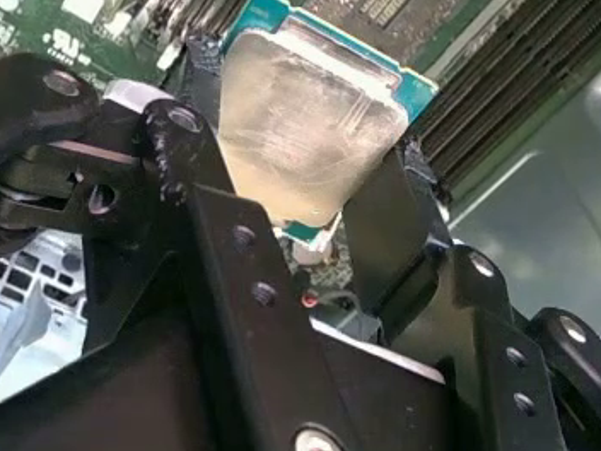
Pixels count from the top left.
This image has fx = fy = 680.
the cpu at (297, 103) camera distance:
141 mm.
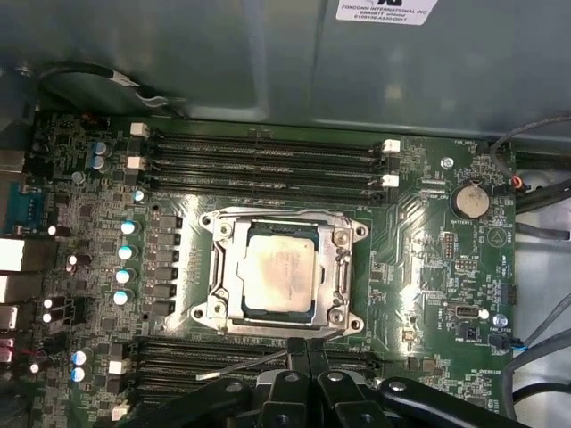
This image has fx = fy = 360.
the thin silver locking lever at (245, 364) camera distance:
206 mm.
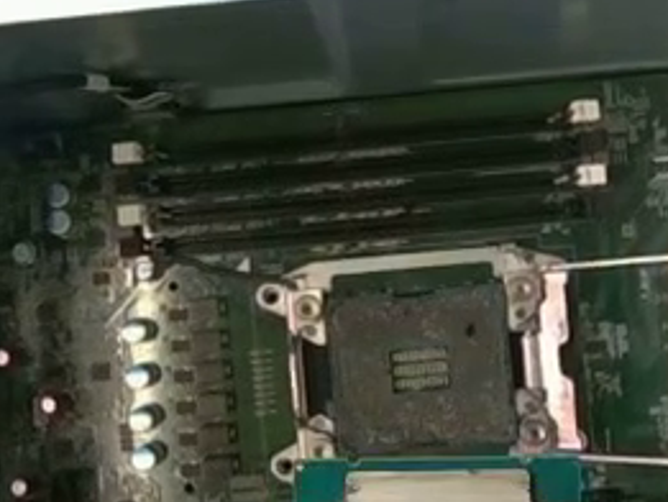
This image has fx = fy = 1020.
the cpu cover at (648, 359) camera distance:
330 mm.
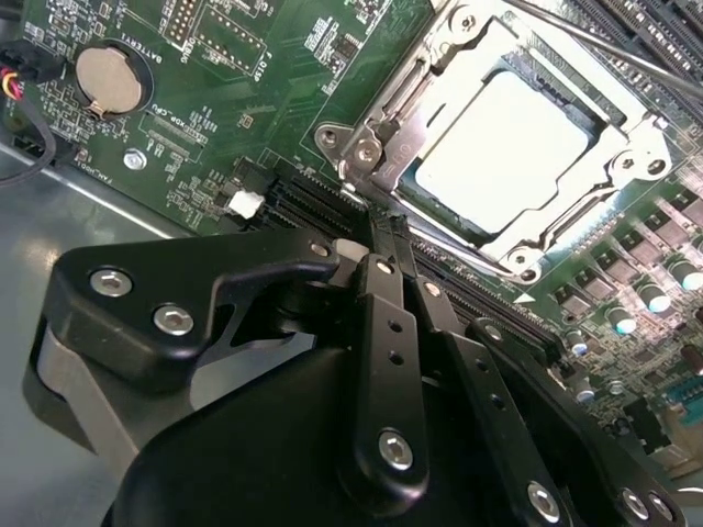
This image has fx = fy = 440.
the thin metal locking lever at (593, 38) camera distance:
122 mm.
